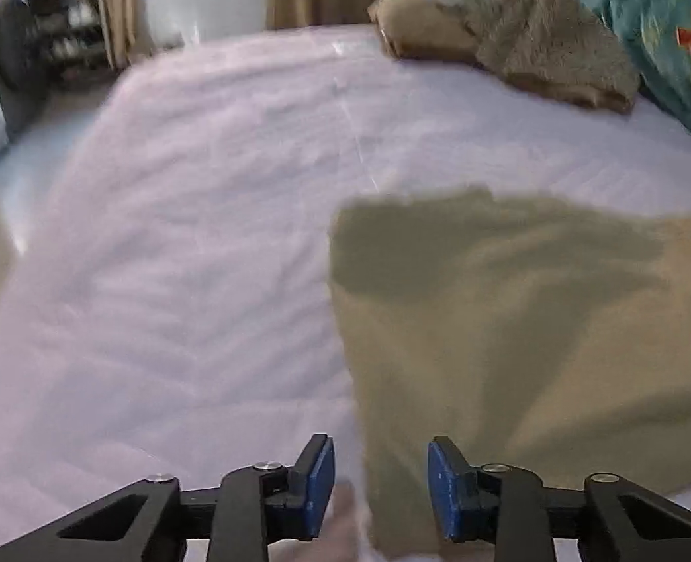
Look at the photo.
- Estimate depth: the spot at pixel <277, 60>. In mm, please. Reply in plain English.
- The z-distance from the camera to the spot at pixel <277, 60> is 645mm.
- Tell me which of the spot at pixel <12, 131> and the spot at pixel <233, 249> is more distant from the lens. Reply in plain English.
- Depth comparison of the spot at pixel <12, 131> and the spot at pixel <233, 249>: the farther is the spot at pixel <12, 131>.
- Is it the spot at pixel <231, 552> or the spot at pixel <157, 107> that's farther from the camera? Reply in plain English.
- Comparing the spot at pixel <231, 552> with the spot at pixel <157, 107>, the object at greater depth is the spot at pixel <157, 107>.
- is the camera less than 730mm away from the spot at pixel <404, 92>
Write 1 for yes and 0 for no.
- 1
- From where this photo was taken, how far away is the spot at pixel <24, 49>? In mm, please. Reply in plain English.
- The camera sees the spot at pixel <24, 49> at a depth of 2033mm.
